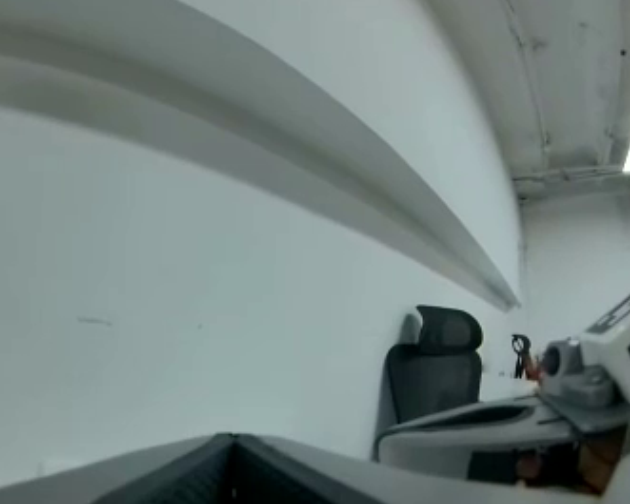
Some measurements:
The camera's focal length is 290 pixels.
| the long ledge at pixel column 200, row 115 depth (millimeters) | 486 |
| range to the point at column 465, row 174 (millimeters) | 1269 |
| the point at column 246, row 364 → the long ledge at pixel column 200, row 115 length (millimeters) | 480 |
| depth at the point at column 484, row 155 (millimeters) | 1773 |
| the point at column 265, row 331 observed depth (millimeters) | 550 |
| measured depth of the point at column 351, row 50 (millimeters) | 612 |
| the point at column 246, row 364 z-depth (millimeters) | 506 |
